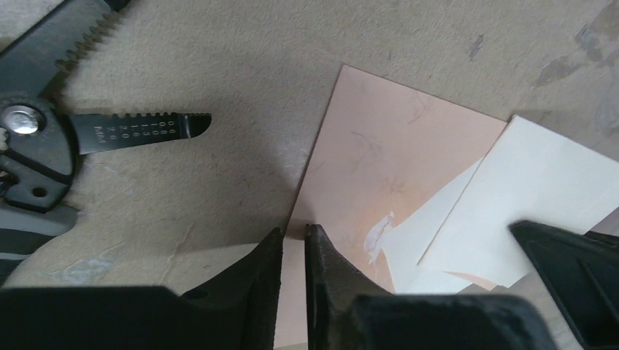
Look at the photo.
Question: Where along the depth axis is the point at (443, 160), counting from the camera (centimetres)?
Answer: Approximately 16.8 cm.

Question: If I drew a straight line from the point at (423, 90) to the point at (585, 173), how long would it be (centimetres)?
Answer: Approximately 11.8 cm.

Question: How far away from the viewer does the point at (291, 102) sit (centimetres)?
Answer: Approximately 12.2 cm.

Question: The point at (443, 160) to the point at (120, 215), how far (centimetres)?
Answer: Approximately 15.3 cm.

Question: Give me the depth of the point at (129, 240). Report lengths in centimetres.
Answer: Approximately 12.4 cm.

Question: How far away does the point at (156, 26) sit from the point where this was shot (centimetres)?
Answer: Approximately 9.5 cm.

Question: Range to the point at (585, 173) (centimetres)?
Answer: Approximately 17.9 cm.

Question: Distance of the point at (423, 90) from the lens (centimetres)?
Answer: Approximately 14.3 cm.

